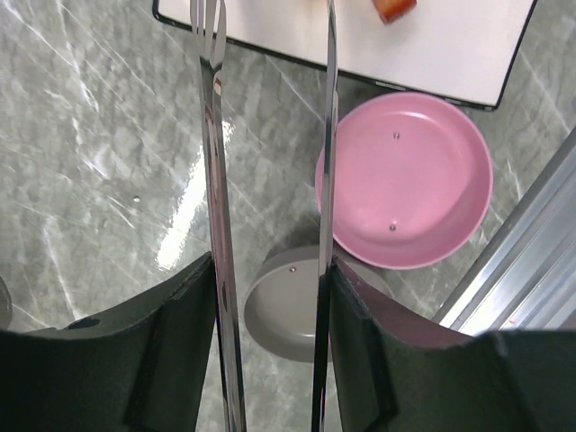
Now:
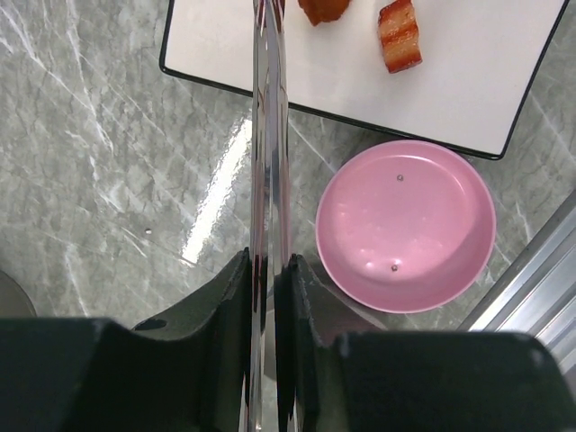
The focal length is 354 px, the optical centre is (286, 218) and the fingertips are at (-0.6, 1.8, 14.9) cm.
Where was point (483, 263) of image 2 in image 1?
[478, 221]
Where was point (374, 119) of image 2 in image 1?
[370, 71]
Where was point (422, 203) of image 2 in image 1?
[418, 162]
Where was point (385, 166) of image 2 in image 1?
[381, 124]
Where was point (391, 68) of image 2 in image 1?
[385, 16]
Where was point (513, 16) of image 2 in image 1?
out of view
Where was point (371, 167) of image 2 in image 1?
[367, 125]
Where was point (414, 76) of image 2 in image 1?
[409, 26]
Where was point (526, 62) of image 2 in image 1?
[517, 13]
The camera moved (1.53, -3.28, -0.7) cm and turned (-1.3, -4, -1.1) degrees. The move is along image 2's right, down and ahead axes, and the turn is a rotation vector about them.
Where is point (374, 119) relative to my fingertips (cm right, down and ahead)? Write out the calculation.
In image 1: (370, 71)
Lens distortion: small
Corrected for the turn = (370, 71) rotated by (1.3, 4, 1.1) degrees = (401, 60)
Shift in y = 60 - 119 = -59 px
Pixels from centre = 60 - 218 = -158 px
Depth = (focal length * move down - pixels from centre * move ahead) / shift = (354 * (-3.28) - (-158) * (-0.7)) / (-59) = (-1161.12 - 110.6) / (-59) = -1271.72 / (-59) = 21.6 cm
Right of the camera = (x - centre x) * depth / focal length = (374 - 286) * 21.6 / 354 = 5.4 cm
Down from the camera = (y - centre y) * depth / focal length = (119 - 218) * 21.6 / 354 = -6.0 cm
Offset = (right, down, depth) - fingertips = (5.4, -6.0, 21.6) - (-0.6, 1.8, 14.9) = (6.0, -7.8, 6.7) cm
If I closed now, would that point be between the fingertips? no
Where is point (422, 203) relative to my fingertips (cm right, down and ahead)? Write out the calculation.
In image 1: (418, 162)
Lens distortion: small
Corrected for the turn = (418, 162) rotated by (1.3, 4, 1.1) degrees = (449, 155)
Shift in y = 155 - 203 = -48 px
Pixels from centre = 155 - 218 = -63 px
Depth = (focal length * move down - pixels from centre * move ahead) / shift = (354 * (-3.28) - (-63) * (-0.7)) / (-48) = (-1161.12 - 44.1) / (-48) = -1205.22 / (-48) = 25.1 cm
Right of the camera = (x - centre x) * depth / focal length = (422 - 286) * 25.1 / 354 = 9.6 cm
Down from the camera = (y - centre y) * depth / focal length = (203 - 218) * 25.1 / 354 = -1.1 cm
Offset = (right, down, depth) - fingertips = (9.6, -1.1, 25.1) - (-0.6, 1.8, 14.9) = (10.2, -2.9, 10.2) cm
If I closed now, would that point be between the fingertips? no
